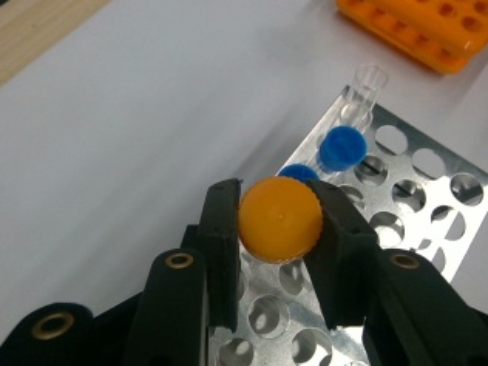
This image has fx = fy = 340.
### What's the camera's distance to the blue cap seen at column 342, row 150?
109 millimeters

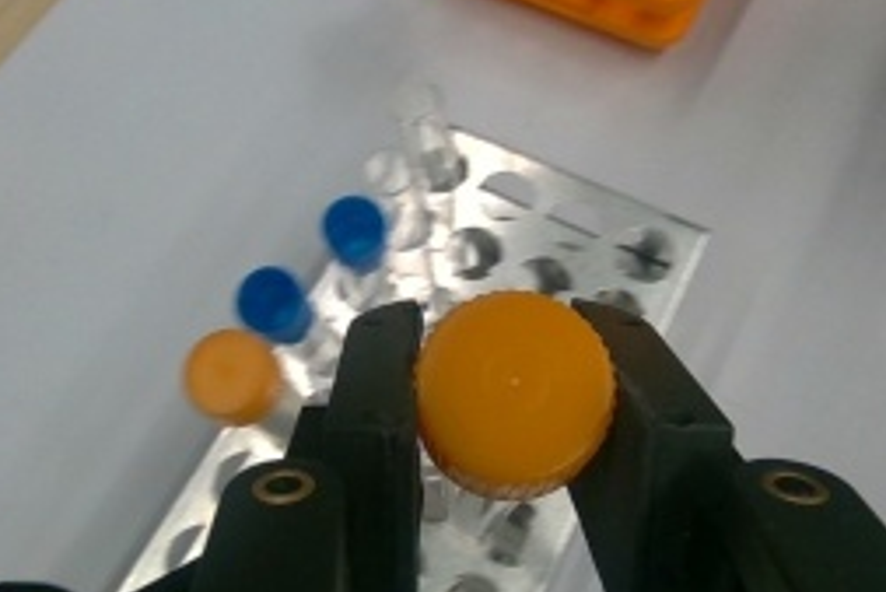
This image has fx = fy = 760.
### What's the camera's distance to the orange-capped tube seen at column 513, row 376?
85 millimeters

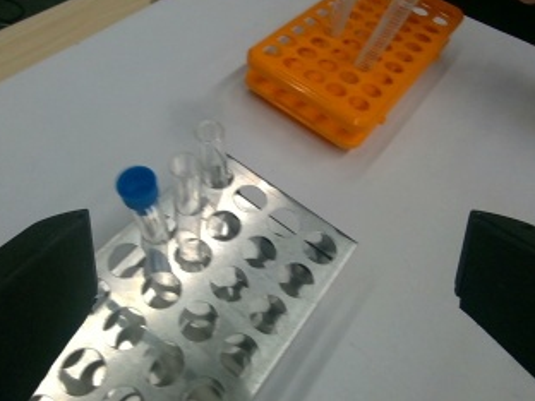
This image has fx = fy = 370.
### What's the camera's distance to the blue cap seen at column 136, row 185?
148 millimeters

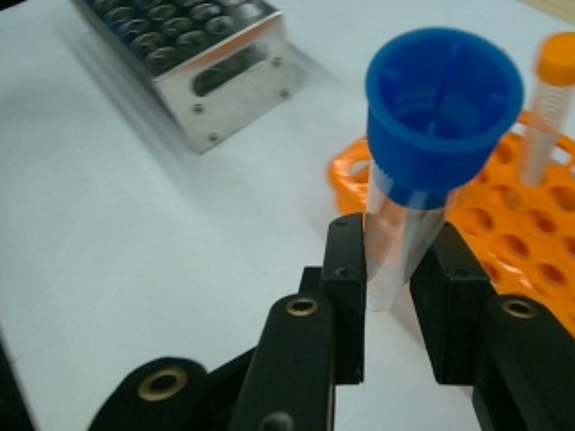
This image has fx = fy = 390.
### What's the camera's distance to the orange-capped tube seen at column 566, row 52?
150 millimeters

